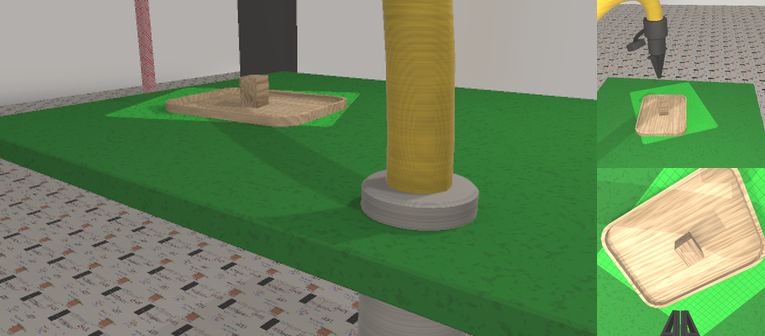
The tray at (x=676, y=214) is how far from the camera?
About 25.9 cm.
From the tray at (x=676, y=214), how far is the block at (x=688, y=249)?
About 6.6 cm.
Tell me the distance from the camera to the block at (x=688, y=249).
About 23.2 cm.
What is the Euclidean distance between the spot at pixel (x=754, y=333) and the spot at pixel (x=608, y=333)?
About 32.4 cm.
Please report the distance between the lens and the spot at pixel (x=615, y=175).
About 24.0 cm.
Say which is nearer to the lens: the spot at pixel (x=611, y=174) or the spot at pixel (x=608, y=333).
The spot at pixel (x=611, y=174).
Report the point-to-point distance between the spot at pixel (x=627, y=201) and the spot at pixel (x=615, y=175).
About 4.1 cm.
